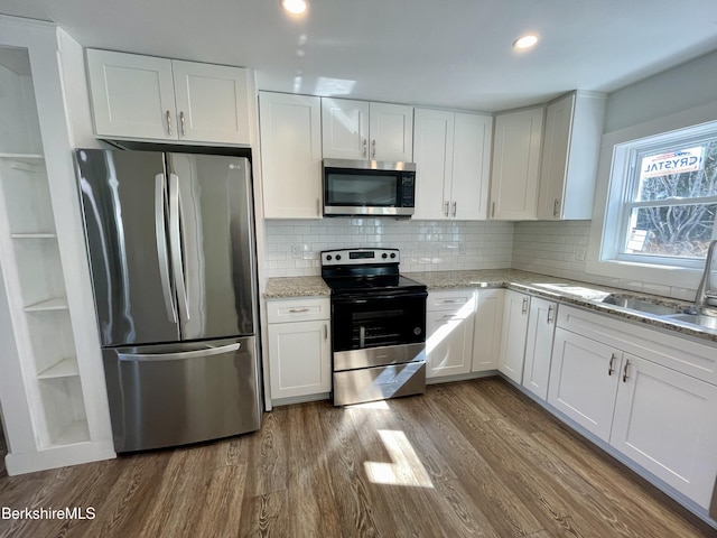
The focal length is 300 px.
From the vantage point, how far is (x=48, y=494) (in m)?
1.60

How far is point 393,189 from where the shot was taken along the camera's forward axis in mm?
2506

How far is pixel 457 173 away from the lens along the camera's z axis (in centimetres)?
271

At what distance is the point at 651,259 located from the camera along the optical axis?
218 cm

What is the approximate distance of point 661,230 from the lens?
84.0 inches

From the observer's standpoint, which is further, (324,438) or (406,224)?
(406,224)

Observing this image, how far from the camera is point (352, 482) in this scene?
1.67 metres

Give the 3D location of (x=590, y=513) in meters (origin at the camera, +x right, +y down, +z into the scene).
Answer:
(1.16, 1.22, 1.49)

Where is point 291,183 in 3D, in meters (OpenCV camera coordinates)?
(-0.53, -0.68, 2.37)

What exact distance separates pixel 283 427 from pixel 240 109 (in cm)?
219

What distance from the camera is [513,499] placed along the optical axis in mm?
1566

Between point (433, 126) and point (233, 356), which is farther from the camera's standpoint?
point (433, 126)

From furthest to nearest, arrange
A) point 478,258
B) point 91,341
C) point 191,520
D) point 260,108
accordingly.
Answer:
point 478,258, point 260,108, point 91,341, point 191,520

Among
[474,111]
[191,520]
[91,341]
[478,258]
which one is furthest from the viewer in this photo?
[478,258]

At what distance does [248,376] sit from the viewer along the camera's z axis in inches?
77.7

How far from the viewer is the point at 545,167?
251 cm

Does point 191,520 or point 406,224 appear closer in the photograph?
point 191,520

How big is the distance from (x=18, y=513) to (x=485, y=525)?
7.62 ft

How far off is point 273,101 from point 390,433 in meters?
2.56

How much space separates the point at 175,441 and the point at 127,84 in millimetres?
2196

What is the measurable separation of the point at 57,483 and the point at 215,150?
223 centimetres

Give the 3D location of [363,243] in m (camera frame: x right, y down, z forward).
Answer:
(0.05, -0.24, 2.85)

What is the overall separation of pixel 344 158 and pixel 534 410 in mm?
2491
